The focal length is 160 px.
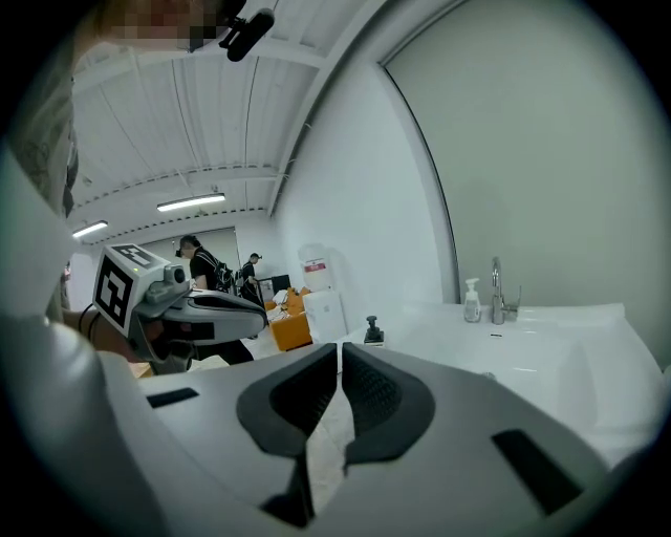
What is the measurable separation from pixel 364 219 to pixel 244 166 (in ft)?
7.653

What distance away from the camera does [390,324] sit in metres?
0.717

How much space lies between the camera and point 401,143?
0.679 metres

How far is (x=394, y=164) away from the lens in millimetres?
751

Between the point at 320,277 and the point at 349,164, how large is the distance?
993 millimetres

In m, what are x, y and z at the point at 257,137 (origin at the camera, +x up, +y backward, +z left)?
(1.697, -1.597, 1.055)

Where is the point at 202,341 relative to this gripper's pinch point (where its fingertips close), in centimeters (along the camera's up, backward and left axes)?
(-1.5, -0.6, 11.8)

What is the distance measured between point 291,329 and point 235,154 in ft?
8.404

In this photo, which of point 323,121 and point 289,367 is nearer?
point 289,367

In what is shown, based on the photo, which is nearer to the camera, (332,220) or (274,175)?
(332,220)

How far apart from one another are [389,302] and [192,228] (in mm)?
4666

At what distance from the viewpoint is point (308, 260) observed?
144.9 centimetres

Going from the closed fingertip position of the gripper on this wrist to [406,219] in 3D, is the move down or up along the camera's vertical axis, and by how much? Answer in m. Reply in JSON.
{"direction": "up", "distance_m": 0.306}

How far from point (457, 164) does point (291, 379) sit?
3.262ft

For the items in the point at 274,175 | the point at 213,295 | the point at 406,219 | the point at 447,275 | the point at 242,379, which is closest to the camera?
the point at 242,379

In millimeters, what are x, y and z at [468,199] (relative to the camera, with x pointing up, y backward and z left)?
(330, -609, -626)

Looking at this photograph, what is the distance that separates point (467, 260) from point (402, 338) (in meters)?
0.512

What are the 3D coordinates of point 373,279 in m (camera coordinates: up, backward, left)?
(-0.080, -1.092, -0.247)

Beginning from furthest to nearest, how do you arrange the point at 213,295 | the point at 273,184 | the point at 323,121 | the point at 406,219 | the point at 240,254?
1. the point at 240,254
2. the point at 273,184
3. the point at 323,121
4. the point at 406,219
5. the point at 213,295

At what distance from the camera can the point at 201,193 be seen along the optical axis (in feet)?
7.567

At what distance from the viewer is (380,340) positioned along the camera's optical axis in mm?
497

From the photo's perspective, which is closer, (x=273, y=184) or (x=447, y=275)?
(x=447, y=275)

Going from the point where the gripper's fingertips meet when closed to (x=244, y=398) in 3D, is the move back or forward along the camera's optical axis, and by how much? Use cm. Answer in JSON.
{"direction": "back", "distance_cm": 6.4}

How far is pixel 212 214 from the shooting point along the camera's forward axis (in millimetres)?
3301

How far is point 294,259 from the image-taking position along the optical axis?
2.886 metres

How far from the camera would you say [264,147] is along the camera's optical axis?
1.812m

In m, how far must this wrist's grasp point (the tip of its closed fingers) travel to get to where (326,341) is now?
1.465
